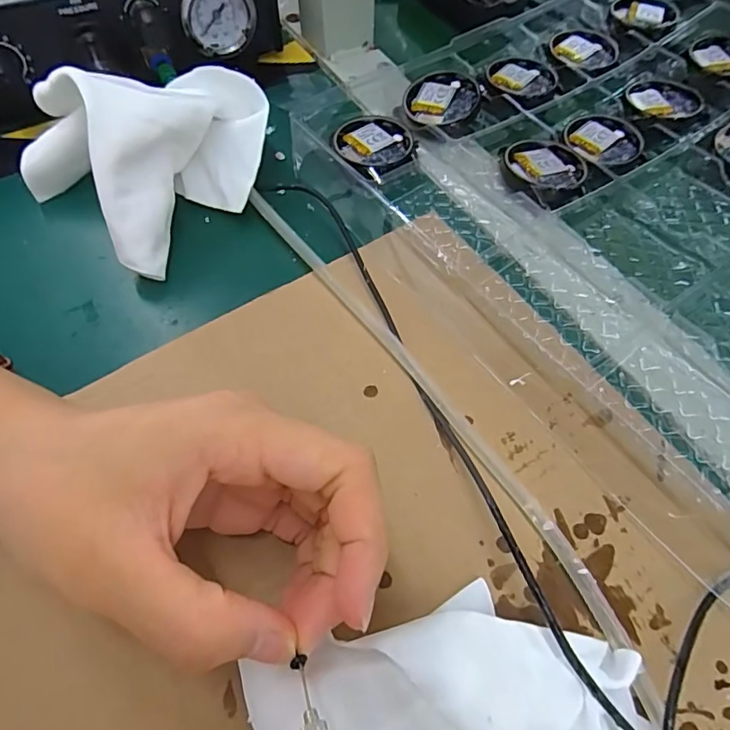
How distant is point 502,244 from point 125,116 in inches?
7.25

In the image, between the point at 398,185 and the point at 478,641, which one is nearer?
the point at 478,641

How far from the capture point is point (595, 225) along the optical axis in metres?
0.273

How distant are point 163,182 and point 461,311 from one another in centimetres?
15.5

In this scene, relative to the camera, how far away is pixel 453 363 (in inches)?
8.97

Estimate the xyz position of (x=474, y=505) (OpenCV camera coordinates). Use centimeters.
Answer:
(4.2, 5.4, 19.8)

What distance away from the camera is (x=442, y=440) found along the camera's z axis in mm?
211

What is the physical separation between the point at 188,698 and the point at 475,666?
9.2 cm

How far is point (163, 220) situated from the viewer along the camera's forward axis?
250mm

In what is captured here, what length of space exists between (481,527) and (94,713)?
14.2cm

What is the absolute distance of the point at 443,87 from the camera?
12.32 inches

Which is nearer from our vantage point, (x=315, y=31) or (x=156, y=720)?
(x=156, y=720)

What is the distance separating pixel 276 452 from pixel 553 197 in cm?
21.5

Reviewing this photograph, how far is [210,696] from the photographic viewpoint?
166mm

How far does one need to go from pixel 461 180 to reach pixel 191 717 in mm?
272

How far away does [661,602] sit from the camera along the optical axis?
7.14 inches

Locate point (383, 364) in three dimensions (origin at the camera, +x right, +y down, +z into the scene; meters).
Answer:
(0.008, 0.000, 0.227)

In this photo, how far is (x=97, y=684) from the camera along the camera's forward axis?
0.169m

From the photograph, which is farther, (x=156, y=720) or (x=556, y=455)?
(x=556, y=455)

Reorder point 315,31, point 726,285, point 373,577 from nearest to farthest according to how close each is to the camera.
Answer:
point 373,577 < point 726,285 < point 315,31

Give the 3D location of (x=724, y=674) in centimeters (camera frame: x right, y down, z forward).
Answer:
(11.9, 10.2, 17.1)

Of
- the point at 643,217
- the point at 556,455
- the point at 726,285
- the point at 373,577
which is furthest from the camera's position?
the point at 643,217

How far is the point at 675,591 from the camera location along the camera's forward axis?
0.599ft
